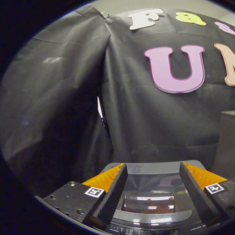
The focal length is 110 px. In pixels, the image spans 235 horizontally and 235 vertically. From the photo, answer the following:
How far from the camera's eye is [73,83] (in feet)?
1.106

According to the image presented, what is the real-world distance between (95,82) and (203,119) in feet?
1.566

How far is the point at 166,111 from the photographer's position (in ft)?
1.252

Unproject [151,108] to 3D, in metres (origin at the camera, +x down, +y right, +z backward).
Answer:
(-0.041, 0.134, -0.403)

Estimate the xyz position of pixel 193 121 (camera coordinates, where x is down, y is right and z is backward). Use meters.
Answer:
(0.018, 0.291, -0.339)

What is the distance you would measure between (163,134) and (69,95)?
390 millimetres

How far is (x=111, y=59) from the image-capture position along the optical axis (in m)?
0.433

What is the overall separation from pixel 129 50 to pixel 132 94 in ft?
0.829

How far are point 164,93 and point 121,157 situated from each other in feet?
1.195

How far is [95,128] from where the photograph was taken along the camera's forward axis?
1.480 ft

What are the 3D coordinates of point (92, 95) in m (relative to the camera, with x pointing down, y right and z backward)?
(-0.103, -0.109, -0.431)

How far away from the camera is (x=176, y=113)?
0.365 m

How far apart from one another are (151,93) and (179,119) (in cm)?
16.2

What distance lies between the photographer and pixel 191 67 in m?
0.313

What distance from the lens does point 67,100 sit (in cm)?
32.6

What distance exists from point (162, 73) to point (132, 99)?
6.87 inches

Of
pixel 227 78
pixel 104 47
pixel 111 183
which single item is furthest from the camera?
pixel 104 47

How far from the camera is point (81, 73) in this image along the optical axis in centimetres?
36.0

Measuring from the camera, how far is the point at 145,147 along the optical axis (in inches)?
16.60

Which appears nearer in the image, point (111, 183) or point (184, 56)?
point (111, 183)

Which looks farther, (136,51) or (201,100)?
(136,51)

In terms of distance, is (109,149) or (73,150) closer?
(73,150)

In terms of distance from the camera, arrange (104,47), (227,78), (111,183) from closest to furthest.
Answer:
(111,183) < (227,78) < (104,47)
